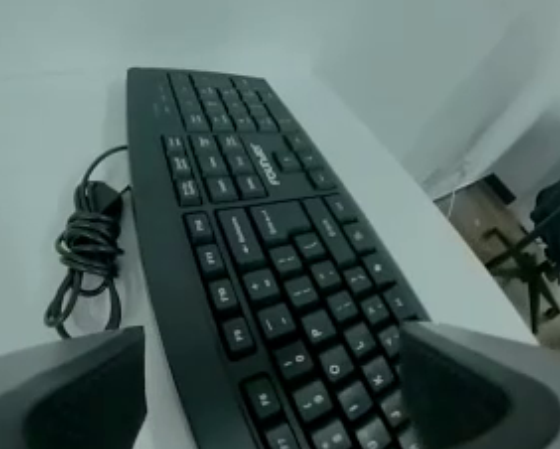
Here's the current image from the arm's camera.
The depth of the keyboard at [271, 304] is 5 in.
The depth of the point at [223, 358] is 5 in.
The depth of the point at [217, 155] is 6 in.
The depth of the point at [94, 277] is 6 in.
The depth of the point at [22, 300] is 5 in.
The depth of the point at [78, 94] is 8 in.
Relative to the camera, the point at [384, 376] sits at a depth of 5 in.
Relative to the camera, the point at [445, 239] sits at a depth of 10 in.
